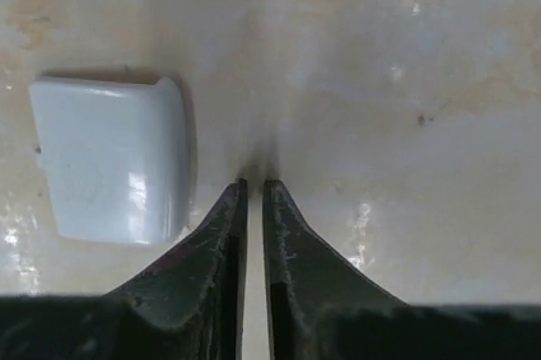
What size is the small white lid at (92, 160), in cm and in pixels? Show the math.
True span ≈ 3.7 cm
Edge pixels: (42, 160), (187, 160)
Apparent span = 187 - 42 = 145 px
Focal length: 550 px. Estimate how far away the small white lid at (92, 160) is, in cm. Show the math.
Distance = focal length × true span / apparent span = 550 × 3.7 / 145 = 14.0 cm
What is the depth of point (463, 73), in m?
0.134
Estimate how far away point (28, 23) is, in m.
0.125
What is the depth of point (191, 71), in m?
0.132
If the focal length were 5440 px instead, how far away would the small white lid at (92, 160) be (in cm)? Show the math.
Distance = focal length × true span / apparent span = 5440 × 3.7 / 145 = 138.8 cm
